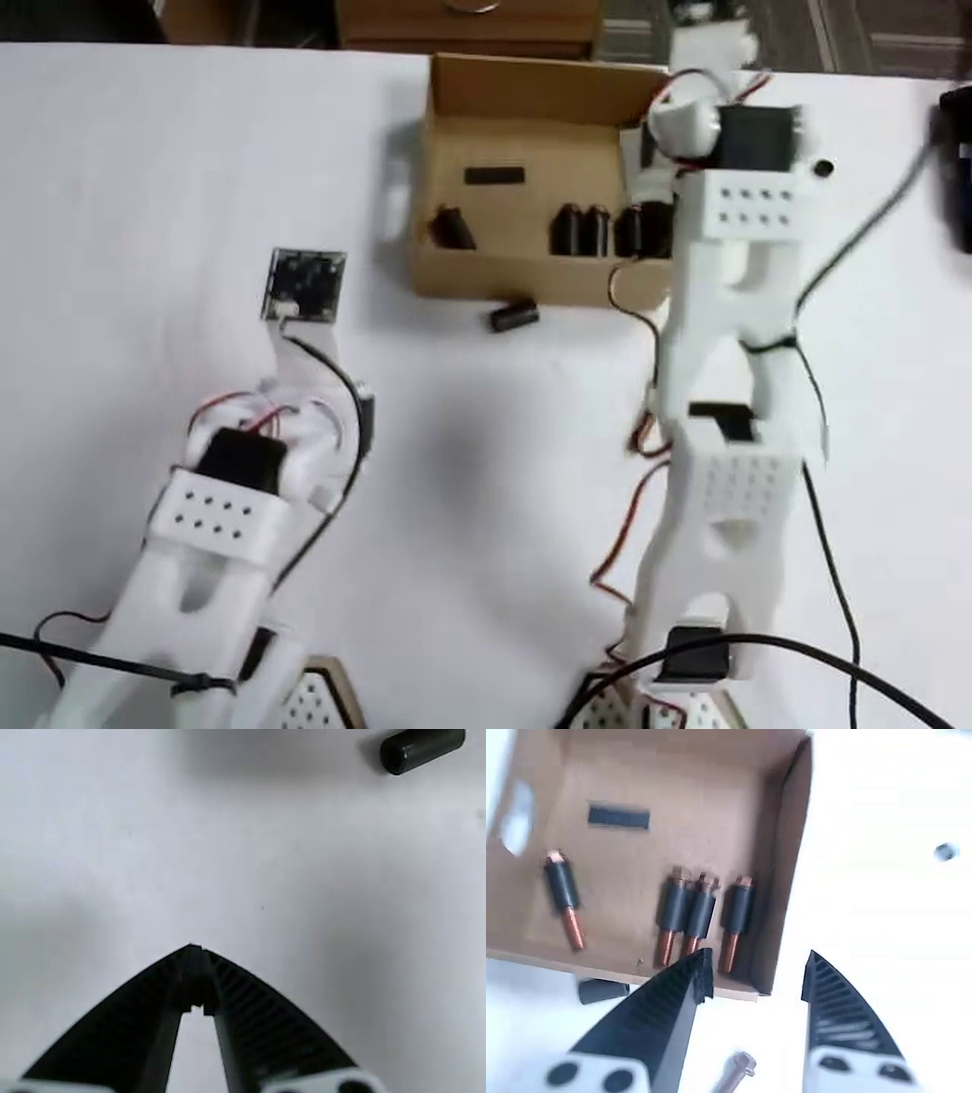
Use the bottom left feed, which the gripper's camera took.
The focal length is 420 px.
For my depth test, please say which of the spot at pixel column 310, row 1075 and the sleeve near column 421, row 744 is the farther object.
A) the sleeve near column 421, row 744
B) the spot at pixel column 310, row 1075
A

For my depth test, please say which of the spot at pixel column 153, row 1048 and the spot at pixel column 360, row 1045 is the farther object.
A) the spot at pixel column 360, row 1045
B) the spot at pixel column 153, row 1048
A

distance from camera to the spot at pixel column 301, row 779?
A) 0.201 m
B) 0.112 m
A

